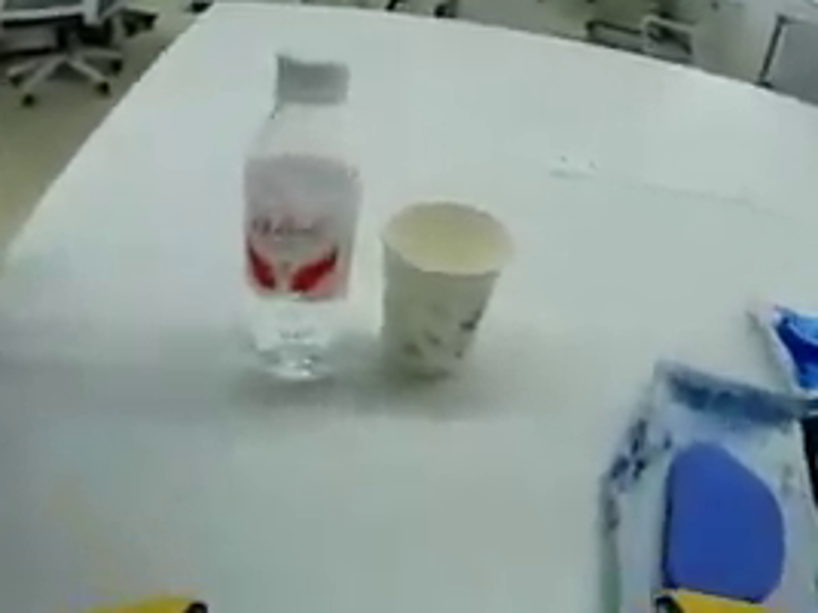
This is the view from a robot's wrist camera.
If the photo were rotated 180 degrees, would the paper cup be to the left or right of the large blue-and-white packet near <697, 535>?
right

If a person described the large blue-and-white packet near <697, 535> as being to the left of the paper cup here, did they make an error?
yes

